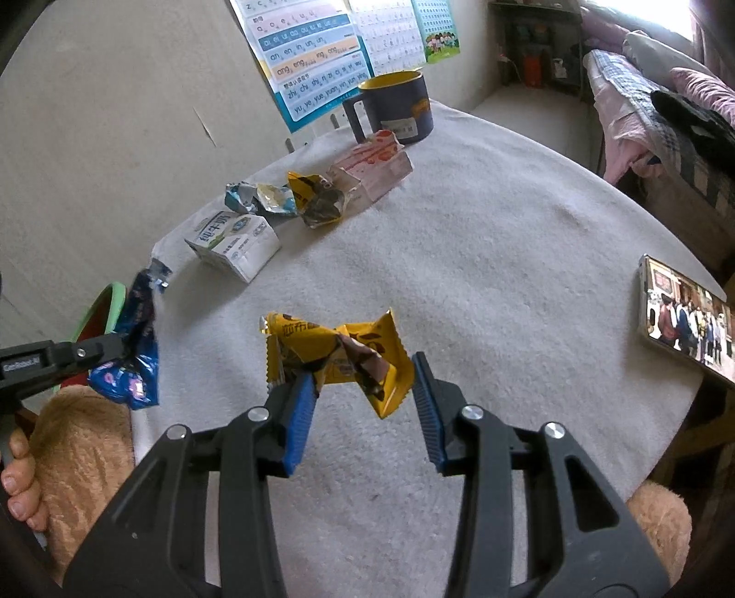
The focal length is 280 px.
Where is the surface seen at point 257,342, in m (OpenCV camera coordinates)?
(-0.083, 0.040, 0.201)

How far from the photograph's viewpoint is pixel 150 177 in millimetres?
418

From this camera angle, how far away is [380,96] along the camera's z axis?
0.887ft

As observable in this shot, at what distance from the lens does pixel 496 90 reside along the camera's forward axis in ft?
4.906

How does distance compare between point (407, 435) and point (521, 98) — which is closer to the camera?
point (407, 435)

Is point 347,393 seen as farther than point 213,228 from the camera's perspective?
No

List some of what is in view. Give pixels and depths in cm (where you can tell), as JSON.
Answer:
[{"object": "yellow-black wrapper", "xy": [317, 203], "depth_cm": 24.4}, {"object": "bin", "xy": [108, 299]}, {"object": "phone", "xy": [685, 318]}, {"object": "yellow wrapper", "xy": [336, 354], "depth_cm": 10.9}, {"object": "blue wrapper", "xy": [138, 364]}, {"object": "pink wrapper", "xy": [377, 170], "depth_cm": 24.8}]

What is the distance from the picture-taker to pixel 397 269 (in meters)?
0.205

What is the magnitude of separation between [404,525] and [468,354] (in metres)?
0.103

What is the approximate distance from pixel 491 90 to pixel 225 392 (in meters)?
2.172

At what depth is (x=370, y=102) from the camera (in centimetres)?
28.2

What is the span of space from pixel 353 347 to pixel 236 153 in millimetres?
634

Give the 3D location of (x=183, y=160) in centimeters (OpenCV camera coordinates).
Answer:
(-38.9, -27.2, 46.1)

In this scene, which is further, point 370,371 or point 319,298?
point 319,298

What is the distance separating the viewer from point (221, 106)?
468mm

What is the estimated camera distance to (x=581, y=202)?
0.629 ft

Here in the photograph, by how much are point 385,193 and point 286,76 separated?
57.4cm

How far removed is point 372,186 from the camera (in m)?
0.250
